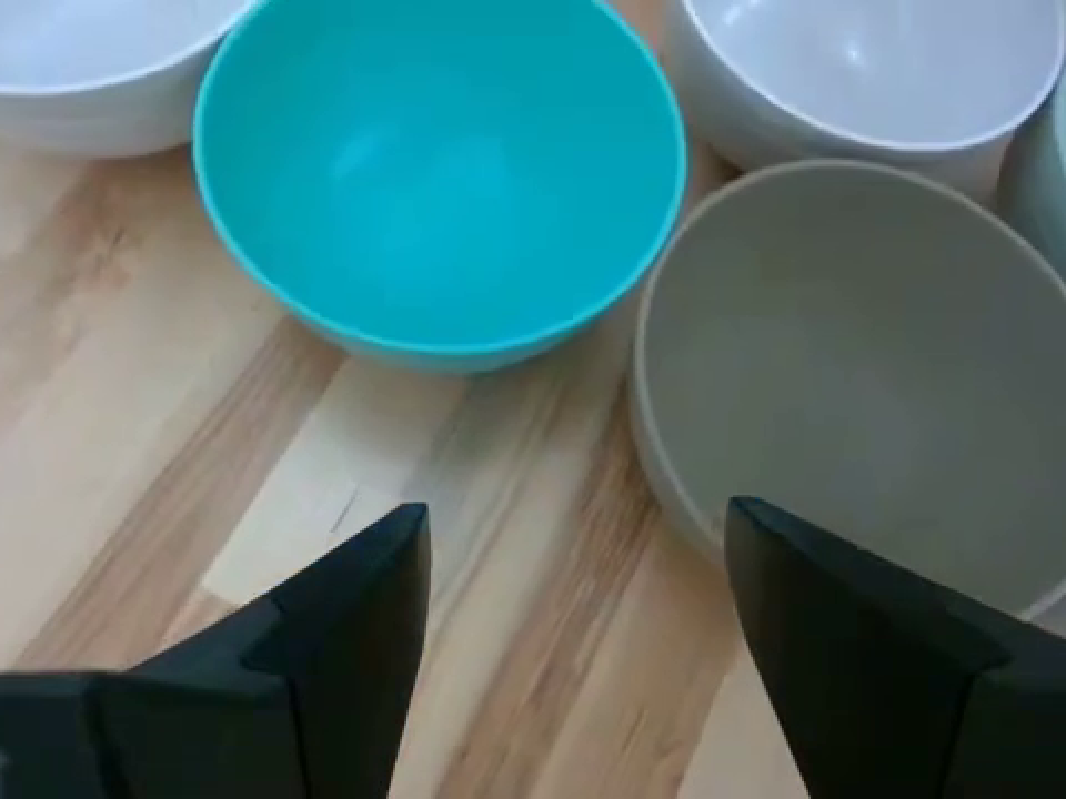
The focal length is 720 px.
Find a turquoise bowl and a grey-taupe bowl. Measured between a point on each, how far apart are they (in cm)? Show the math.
Turquoise bowl: pixel (440, 140), depth ≈ 28.3 cm
Grey-taupe bowl: pixel (873, 380), depth ≈ 26.6 cm
Difference across the image ≈ 18.8 cm
Depth difference = 28.3 − 26.6 = 1.7 cm
Total distance = √(difference across the image² + depth difference²) = √(18.8² + 1.7²) = 18.9 cm
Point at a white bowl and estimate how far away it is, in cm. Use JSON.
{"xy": [65, 98], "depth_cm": 21.3}
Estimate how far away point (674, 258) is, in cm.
22.1
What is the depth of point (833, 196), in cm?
23.5
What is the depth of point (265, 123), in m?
0.24
